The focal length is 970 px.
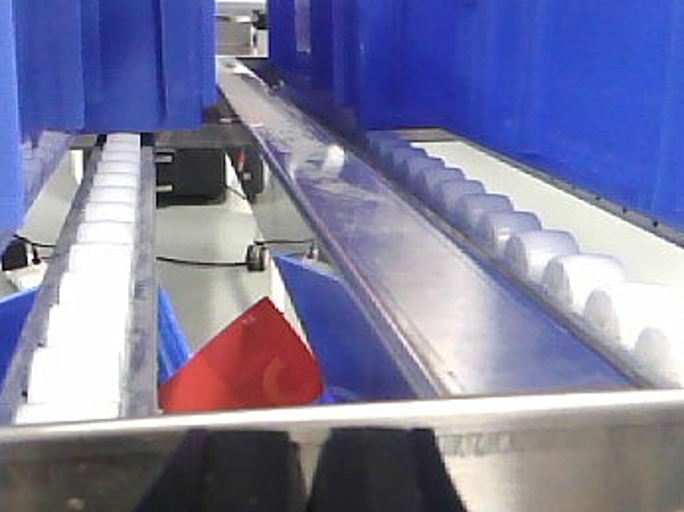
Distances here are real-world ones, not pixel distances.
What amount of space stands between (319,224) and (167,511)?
35.1 centimetres

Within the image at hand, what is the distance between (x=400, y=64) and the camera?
2.169 feet

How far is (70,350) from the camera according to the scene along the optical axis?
0.871 feet

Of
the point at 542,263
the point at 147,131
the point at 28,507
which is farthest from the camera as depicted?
the point at 147,131

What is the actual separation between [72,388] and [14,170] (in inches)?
4.40

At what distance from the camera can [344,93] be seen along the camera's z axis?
0.67 metres

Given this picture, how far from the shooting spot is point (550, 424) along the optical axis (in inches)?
7.60

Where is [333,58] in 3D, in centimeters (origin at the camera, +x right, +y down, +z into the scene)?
(-0.6, -14.3, 69.6)

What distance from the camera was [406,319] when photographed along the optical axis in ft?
1.03

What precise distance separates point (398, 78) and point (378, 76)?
0.044 feet

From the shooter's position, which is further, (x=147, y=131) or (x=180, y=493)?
(x=147, y=131)

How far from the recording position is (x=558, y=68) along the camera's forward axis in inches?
18.76

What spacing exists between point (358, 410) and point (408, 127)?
1.555 feet

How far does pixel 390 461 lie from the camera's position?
0.315 feet

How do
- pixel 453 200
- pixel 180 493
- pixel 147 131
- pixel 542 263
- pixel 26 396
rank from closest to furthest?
pixel 180 493
pixel 26 396
pixel 542 263
pixel 453 200
pixel 147 131

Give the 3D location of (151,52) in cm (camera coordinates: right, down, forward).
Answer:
(-13.7, -14.6, 68.7)

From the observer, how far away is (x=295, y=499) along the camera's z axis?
91 millimetres

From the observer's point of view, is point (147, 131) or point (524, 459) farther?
point (147, 131)

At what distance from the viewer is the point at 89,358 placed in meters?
0.26

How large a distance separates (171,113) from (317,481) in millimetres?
640

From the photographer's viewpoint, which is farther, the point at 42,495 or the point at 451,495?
the point at 42,495

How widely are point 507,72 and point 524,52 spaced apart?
1.9cm

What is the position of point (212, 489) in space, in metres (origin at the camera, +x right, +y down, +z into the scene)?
(-0.012, 0.022, 0.091)
